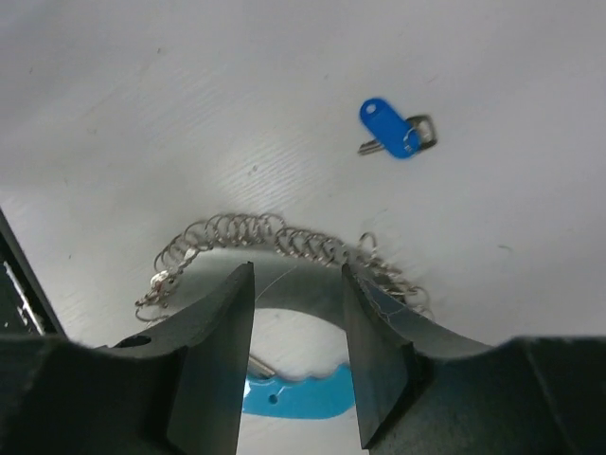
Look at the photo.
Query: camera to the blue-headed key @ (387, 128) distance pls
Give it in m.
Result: 0.248
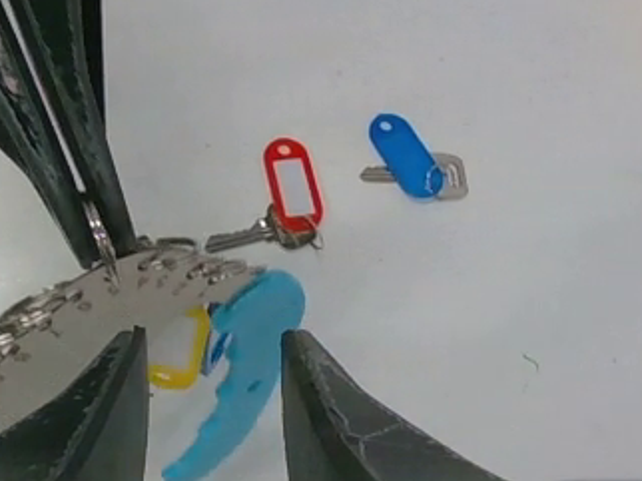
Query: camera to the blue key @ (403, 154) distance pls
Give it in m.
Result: 0.383
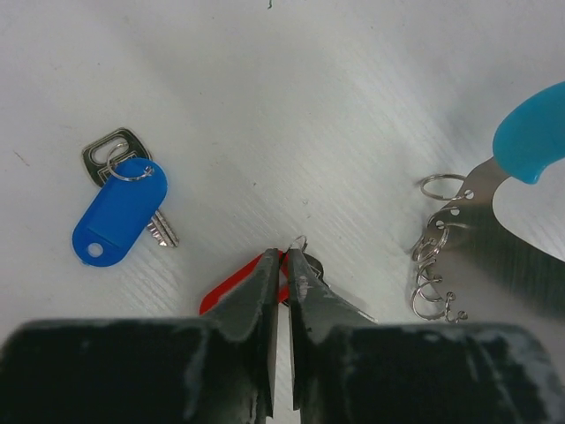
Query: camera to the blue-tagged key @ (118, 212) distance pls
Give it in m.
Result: 0.136
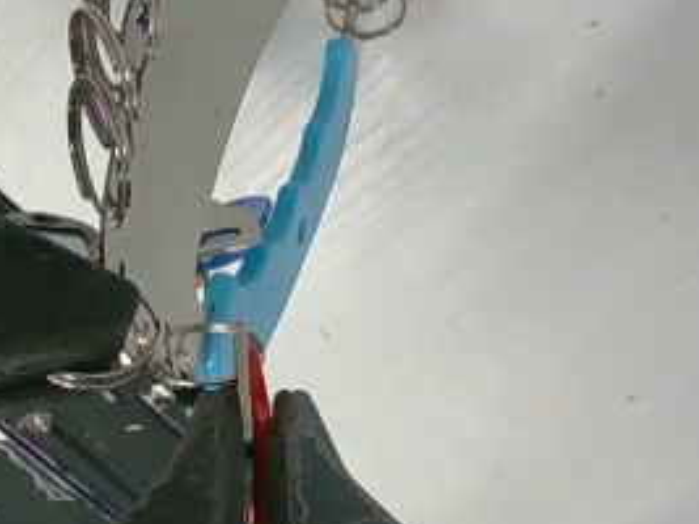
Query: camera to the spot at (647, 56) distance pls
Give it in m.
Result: 0.299
